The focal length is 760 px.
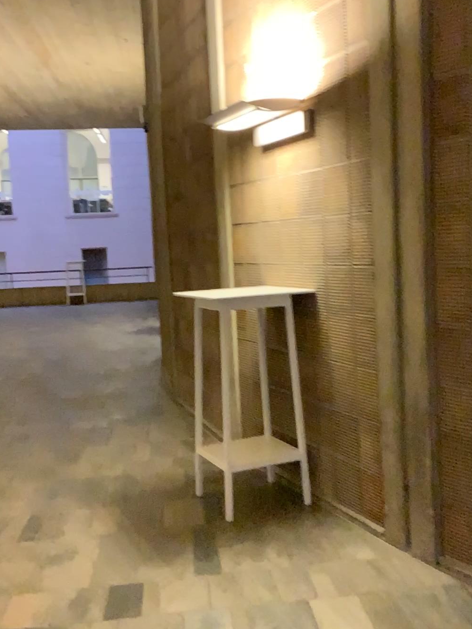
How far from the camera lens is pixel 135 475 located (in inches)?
184

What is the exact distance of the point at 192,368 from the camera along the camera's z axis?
14.2ft

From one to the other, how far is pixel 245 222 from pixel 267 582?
233 cm

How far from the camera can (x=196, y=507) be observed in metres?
4.06

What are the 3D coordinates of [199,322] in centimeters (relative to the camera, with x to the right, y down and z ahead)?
(-20, 4, 428)

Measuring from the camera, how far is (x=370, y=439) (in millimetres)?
3601

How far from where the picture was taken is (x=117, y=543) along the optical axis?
367cm

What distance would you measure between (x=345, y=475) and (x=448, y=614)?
1089mm

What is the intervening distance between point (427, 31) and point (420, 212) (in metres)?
0.74

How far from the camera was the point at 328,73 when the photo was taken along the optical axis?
143 inches

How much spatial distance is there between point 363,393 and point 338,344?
30 cm

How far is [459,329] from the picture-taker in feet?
10.1

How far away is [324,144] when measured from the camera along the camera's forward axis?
3.78 metres

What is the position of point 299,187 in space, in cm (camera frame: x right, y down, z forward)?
(34, -69, 407)

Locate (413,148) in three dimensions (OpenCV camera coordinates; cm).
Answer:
(75, -70, 316)

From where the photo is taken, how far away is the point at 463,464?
312 cm

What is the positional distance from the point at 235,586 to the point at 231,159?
277 centimetres
